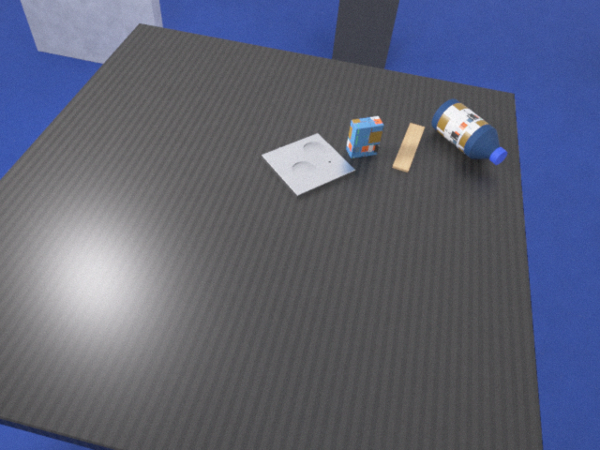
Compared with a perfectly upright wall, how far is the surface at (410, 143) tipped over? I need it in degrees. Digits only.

90

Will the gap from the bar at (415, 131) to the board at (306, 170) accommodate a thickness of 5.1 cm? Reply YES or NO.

YES

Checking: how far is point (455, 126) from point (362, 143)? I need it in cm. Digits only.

18.2

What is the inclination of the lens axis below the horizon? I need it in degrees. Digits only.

49

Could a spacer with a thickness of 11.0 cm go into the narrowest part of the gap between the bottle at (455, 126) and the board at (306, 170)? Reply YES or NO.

YES

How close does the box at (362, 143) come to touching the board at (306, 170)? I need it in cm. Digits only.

1.9

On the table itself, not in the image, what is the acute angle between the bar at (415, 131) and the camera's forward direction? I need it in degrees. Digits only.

17

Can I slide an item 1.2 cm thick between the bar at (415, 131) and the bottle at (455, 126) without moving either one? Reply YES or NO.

YES

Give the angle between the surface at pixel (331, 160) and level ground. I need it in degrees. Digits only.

0

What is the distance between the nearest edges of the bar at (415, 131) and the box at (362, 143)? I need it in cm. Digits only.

3.6

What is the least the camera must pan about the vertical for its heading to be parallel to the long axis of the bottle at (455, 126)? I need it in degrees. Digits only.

38

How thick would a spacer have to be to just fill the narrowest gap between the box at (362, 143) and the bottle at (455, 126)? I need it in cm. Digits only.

12.7

